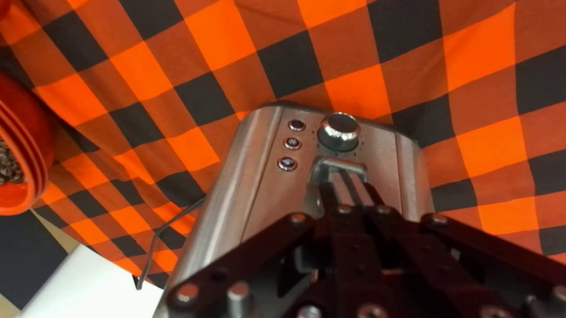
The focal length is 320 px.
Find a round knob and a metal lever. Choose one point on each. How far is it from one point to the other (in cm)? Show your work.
Round knob: pixel (339, 131), depth: about 20.7 cm
Metal lever: pixel (342, 164), depth: about 18.5 cm
Gap in the image plane: about 2.1 cm
Depth gap = 20.7 - 18.5 = 2.2 cm
Distance = sqrt(gap in the image plane^2 + depth gap^2) = sqrt(2.1^2 + 2.2^2) = 3.0 cm
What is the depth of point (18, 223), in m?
0.735
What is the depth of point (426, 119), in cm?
24.8
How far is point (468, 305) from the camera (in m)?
0.074
